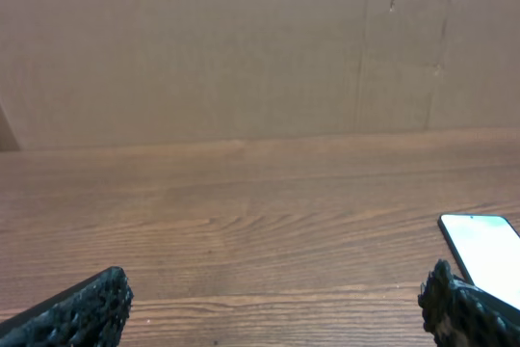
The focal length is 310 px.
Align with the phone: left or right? right
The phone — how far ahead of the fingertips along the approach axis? 16.5 centimetres
